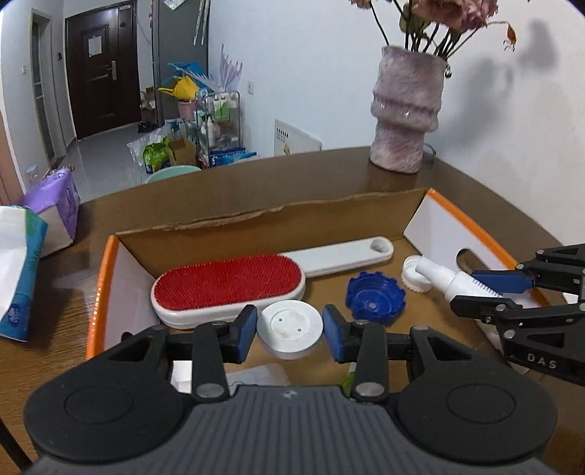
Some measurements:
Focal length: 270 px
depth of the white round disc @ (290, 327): 5.4 inches.
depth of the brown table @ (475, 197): 17.7 inches.
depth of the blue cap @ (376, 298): 8.8 inches.
